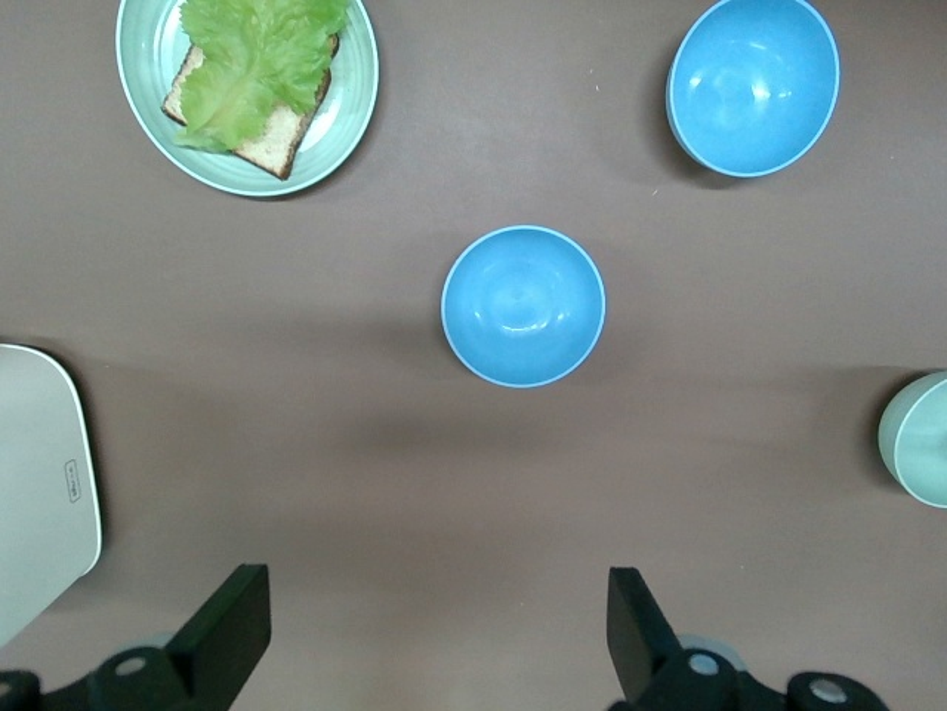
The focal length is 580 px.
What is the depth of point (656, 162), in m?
0.50
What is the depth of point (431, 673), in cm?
61.5
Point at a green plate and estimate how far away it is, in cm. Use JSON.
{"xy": [153, 43], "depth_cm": 45.1}
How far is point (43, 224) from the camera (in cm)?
49.2
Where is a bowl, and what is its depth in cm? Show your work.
Location: (524, 289)
Edge pixels: (441, 306), (604, 306)
Span in pixels = 604 - 441 = 163 px
Physical span ~ 13.4 cm
Distance from the camera = focal length * physical span / span in pixels = 580 * 13.4 / 163 = 47.7 cm
